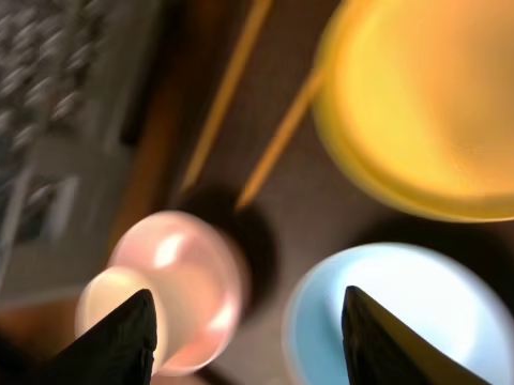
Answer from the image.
(1) How far must the fingertips go to be at the pale yellow plate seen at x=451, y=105? Answer in a sentence.
Solution: The gap is 0.208m.
